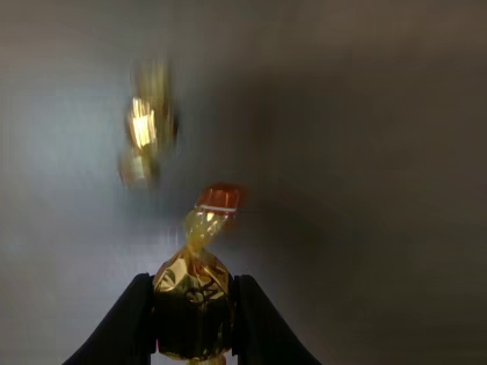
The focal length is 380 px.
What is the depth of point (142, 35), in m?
0.182
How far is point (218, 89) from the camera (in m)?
0.184
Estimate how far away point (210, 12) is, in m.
0.181
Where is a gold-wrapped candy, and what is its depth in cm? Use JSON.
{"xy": [193, 305], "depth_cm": 8.4}
